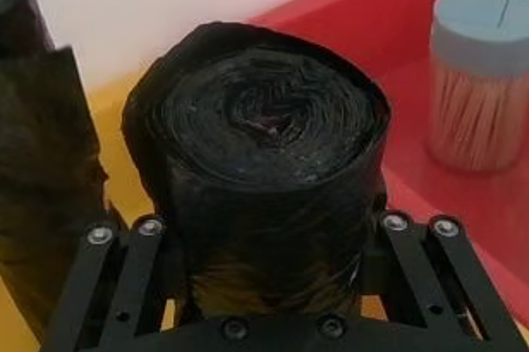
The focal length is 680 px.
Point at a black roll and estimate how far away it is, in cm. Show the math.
Location: (255, 129)
Edges: (135, 164), (381, 179)
Size in pixels = √((381 − 135)² + (179 − 164)²) = 246 px
Real size ≈ 5.2 cm
Distance from the camera = focal length × real size / size in pixels = 680 × 5.2 / 246 = 14.4 cm
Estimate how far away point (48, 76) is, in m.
0.18
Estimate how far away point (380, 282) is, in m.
0.15
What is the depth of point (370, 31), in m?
0.38
